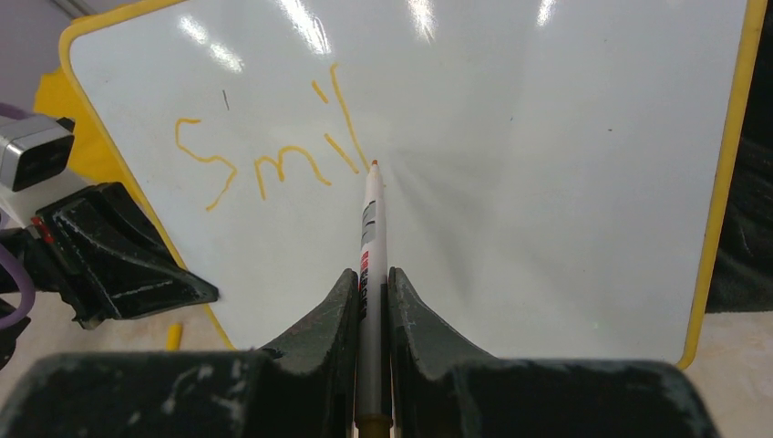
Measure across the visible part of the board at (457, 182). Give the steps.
True span ≈ 34.5 cm
Endpoints: (136, 182), (728, 182)
Span in pixels = 728 - 136 = 592 px
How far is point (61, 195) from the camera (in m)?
0.295
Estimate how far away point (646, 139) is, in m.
0.180
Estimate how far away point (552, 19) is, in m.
0.166
